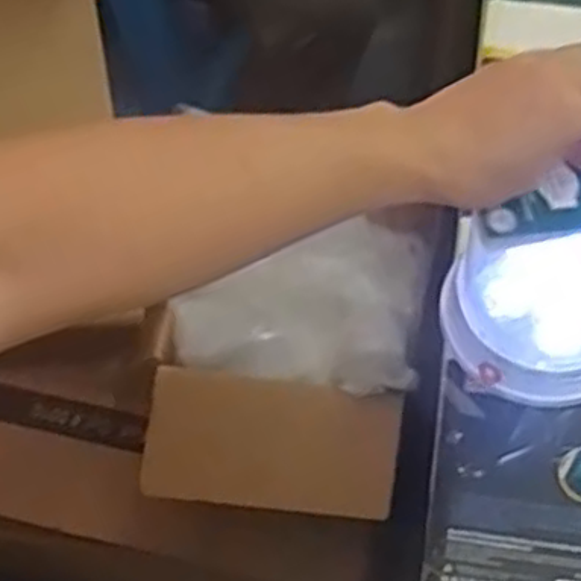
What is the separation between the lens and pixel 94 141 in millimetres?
391

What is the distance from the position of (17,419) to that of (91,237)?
931 mm

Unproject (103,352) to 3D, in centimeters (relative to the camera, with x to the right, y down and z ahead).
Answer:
(-24.0, 8.6, 125.7)

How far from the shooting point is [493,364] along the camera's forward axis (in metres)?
0.668

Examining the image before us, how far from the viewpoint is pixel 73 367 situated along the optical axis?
126.0cm

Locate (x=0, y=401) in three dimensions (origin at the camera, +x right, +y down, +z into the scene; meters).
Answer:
(-0.374, 0.149, 1.262)

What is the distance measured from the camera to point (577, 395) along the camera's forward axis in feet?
2.173

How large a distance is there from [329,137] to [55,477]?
2.970ft

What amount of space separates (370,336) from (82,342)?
47.5cm

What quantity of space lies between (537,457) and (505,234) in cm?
19.9

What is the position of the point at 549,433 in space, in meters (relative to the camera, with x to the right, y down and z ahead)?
(0.190, 0.104, 0.658)

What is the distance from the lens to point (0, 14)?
1.146 metres

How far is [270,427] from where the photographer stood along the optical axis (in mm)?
970

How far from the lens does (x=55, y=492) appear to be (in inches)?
48.23

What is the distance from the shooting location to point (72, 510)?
3.989 feet

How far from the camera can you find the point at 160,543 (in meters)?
1.201
